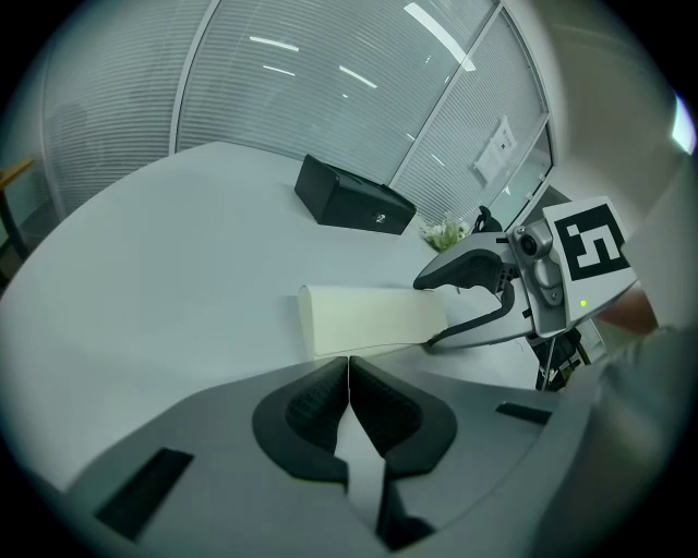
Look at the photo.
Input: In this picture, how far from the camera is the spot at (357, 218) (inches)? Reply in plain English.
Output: Relative to the camera, the spot at (357, 218) sits at a depth of 11.5 inches.
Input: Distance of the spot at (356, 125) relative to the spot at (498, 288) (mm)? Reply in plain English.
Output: Measured point to point, the spot at (498, 288) and the spot at (356, 125) are 860 millimetres apart.
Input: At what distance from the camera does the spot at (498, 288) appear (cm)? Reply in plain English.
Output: The spot at (498, 288) has a depth from the camera of 15.9 centimetres.
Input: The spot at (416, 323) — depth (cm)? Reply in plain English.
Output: From the lens, the spot at (416, 323) is about 15.6 centimetres away.
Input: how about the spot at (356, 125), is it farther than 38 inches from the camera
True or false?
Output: false
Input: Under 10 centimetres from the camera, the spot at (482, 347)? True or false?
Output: false
